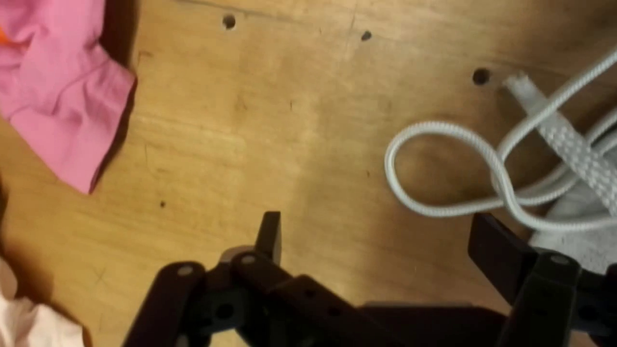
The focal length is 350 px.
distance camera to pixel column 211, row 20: 23.5 cm
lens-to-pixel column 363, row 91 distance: 21.9 cm
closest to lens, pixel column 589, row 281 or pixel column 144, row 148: pixel column 589, row 281
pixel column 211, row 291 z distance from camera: 10.9 cm
